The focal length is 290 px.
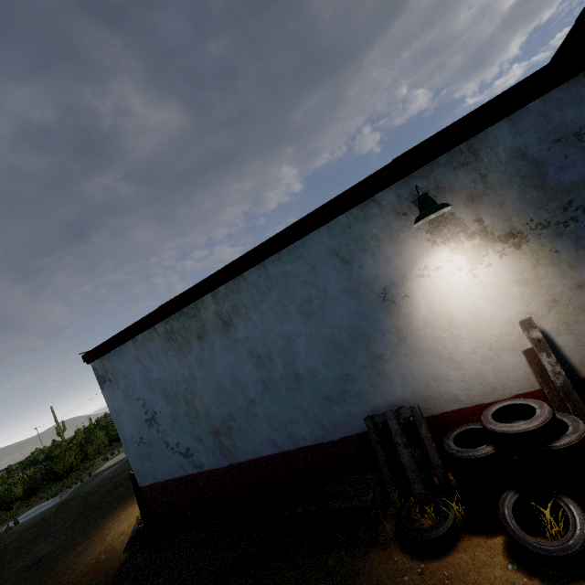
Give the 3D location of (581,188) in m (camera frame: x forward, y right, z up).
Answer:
(3.28, 3.24, 1.16)

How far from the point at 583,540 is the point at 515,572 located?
660 mm

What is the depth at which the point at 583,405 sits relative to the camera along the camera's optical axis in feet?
10.6

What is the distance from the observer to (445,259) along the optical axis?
153 inches

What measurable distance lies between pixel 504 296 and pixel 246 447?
16.2 ft

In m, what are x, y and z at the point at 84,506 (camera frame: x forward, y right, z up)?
(11.57, -8.23, -8.48)

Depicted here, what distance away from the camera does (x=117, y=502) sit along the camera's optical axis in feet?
32.6

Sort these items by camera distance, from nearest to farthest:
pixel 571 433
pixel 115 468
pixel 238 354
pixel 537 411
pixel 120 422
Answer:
1. pixel 571 433
2. pixel 537 411
3. pixel 238 354
4. pixel 120 422
5. pixel 115 468

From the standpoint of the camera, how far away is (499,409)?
352 centimetres

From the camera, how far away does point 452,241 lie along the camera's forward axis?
383cm

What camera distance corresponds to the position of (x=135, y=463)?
6.90 metres

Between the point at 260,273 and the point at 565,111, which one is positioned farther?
the point at 260,273

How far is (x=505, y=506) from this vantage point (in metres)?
2.92

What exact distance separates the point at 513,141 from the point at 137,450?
894 cm

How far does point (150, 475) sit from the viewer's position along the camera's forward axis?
265 inches

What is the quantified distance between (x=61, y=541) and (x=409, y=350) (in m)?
11.8

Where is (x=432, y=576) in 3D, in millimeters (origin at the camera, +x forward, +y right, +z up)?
(2934, 1407, -2847)

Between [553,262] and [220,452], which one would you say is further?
[220,452]

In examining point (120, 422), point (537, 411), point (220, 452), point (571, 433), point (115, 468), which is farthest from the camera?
point (115, 468)

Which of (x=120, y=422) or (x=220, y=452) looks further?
(x=120, y=422)

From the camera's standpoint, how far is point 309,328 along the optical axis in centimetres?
477

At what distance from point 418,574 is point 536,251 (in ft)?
12.4

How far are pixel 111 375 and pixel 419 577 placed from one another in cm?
690
